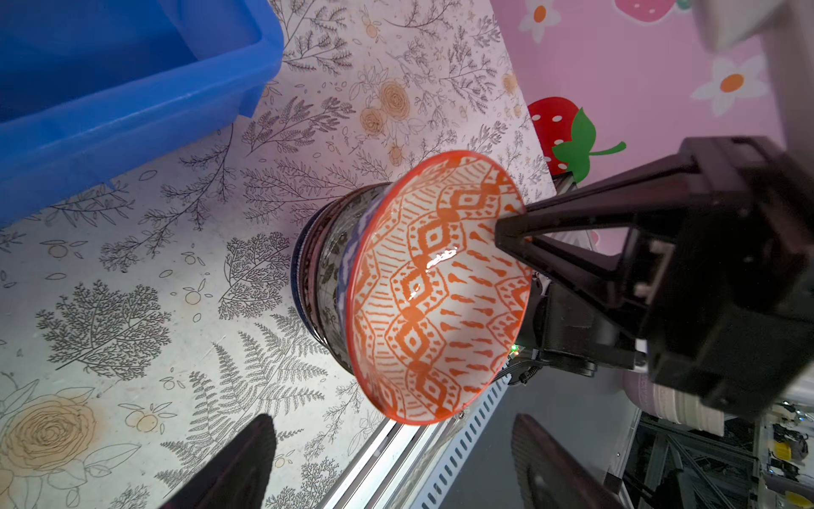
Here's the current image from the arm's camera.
Query: From the tips of the fingers, how far is it to the orange patterned bowl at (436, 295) (inches)? Number only.
Result: 3.9
